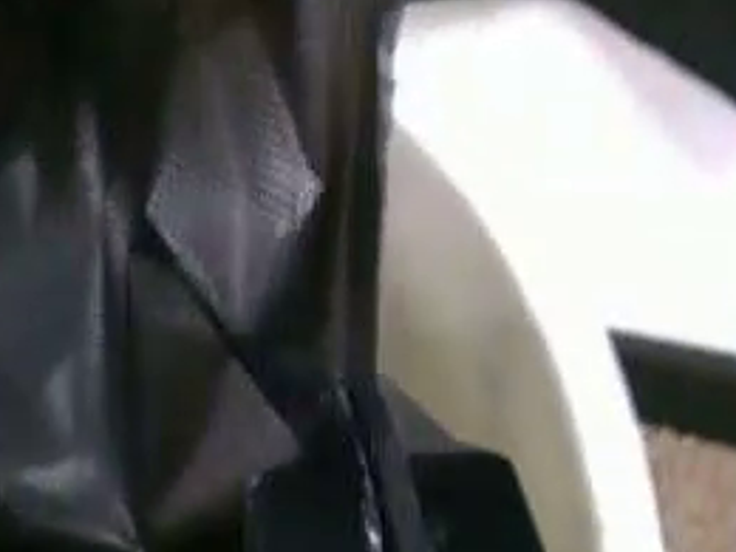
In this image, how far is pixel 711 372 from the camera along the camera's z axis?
514mm

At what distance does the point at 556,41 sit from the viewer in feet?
1.41

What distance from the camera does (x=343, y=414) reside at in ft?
0.43

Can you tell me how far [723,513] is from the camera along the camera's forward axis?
0.51 m

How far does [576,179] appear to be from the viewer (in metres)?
0.47

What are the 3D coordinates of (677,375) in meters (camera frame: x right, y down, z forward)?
(0.166, 0.042, 0.520)

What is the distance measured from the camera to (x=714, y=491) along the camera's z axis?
51.5cm

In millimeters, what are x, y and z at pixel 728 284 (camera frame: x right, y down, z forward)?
(179, 5, 488)

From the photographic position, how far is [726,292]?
49.1cm

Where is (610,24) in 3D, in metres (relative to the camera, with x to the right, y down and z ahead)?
(0.100, -0.079, 0.416)

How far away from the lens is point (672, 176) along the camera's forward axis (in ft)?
1.50

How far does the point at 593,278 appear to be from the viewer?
0.51 meters
